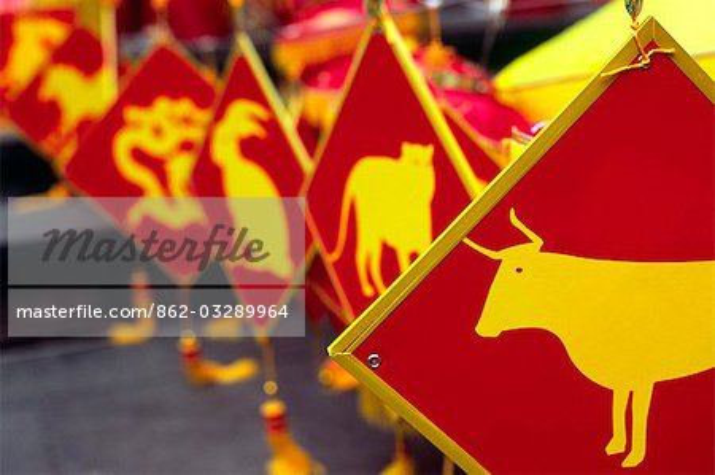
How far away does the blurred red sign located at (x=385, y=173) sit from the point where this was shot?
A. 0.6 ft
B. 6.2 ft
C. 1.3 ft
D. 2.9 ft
B.
